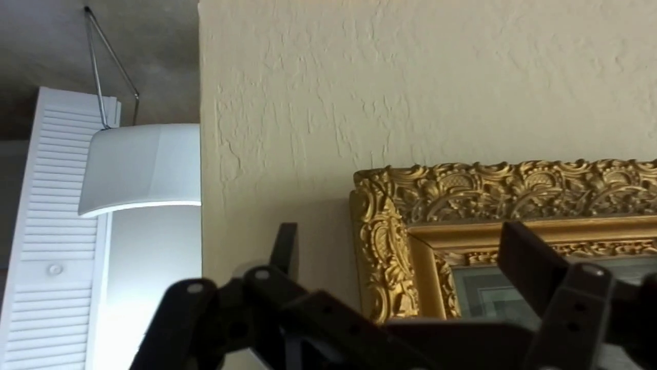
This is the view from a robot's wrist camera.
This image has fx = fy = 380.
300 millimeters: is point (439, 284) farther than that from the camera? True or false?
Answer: false
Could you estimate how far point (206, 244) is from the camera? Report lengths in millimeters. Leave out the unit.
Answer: 270
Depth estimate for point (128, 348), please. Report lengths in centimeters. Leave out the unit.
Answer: 158.6
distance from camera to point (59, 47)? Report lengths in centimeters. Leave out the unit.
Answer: 155.3
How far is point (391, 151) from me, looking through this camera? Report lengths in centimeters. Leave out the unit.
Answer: 31.1
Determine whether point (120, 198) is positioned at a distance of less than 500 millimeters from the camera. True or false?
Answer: false
